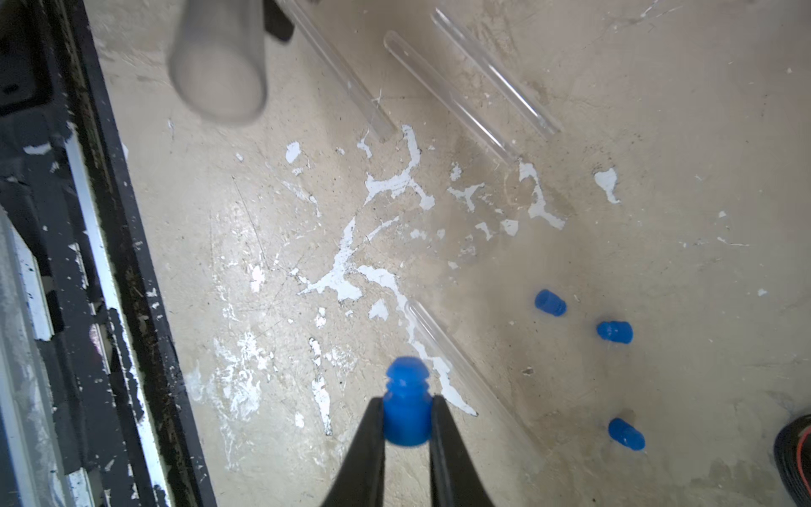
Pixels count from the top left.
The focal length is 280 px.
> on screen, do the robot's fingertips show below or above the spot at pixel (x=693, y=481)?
Above
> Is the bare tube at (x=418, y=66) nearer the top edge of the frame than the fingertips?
Yes
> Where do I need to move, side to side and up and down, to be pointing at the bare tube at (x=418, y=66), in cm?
Right: 1.0 cm; up: 11.3 cm
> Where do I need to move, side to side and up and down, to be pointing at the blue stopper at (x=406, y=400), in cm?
Right: 0.0 cm; up: 1.4 cm
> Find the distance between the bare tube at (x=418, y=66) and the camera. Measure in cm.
25.2 cm
